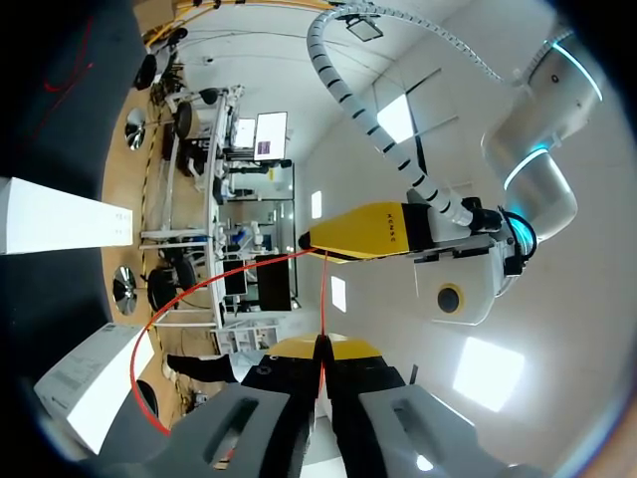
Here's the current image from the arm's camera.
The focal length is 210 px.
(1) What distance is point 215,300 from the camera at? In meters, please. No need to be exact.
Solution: Approximately 1.6 m
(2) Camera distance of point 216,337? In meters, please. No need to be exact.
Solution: Approximately 3.8 m
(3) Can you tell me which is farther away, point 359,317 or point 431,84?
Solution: Point 359,317
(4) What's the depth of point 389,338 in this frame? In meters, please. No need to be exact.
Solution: Approximately 2.4 m
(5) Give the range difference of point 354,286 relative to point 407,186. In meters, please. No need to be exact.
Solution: Approximately 1.2 m
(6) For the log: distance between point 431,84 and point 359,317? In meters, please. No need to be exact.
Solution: Approximately 3.3 m
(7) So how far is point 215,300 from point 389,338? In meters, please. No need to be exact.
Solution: Approximately 2.1 m
